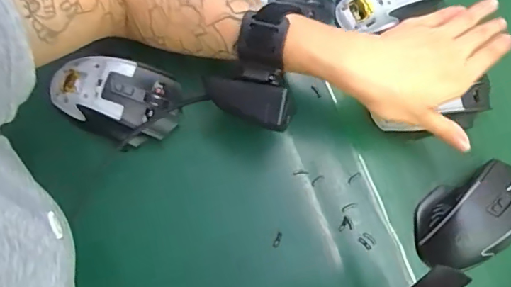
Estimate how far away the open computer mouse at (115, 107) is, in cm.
41.9
